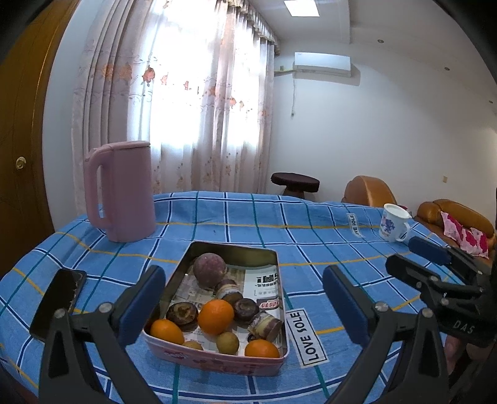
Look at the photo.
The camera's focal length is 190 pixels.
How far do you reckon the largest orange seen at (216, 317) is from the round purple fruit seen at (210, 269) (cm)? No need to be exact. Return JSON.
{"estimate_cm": 9}
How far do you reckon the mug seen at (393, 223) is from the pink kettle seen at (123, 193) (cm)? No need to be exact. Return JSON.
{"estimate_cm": 71}
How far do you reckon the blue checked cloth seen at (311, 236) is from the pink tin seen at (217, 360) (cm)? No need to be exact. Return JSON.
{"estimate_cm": 39}
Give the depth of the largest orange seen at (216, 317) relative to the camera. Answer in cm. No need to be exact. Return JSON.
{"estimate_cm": 19}
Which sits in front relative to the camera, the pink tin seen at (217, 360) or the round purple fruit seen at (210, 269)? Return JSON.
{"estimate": "pink tin"}
